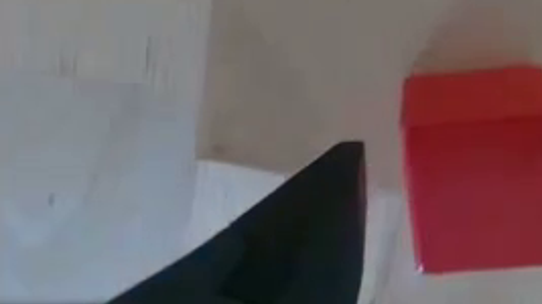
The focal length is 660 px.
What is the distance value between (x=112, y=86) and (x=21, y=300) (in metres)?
0.063

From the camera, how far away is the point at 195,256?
2.92 inches

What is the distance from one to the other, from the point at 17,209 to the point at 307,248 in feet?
0.354

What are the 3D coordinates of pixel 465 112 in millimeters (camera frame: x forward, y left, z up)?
(115, -35, 7)

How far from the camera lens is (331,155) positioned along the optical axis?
0.343ft

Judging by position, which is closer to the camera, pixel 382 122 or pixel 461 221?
pixel 461 221

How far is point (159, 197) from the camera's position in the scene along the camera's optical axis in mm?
160

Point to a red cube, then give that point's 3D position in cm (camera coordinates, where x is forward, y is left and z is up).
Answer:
(486, 169), at (11.3, -3.8, -0.3)

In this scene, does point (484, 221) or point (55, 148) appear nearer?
point (484, 221)

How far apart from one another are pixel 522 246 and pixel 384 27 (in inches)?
2.02

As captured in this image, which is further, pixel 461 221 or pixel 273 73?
pixel 273 73

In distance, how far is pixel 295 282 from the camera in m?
0.075

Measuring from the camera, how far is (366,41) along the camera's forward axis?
0.135m

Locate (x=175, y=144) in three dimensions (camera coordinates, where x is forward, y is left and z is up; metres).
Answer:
(0.154, 0.020, 0.002)

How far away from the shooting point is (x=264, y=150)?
0.150 metres

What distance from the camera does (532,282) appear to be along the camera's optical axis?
151mm

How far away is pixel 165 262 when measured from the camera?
0.547 ft

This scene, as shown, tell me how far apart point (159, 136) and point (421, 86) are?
5.9 cm
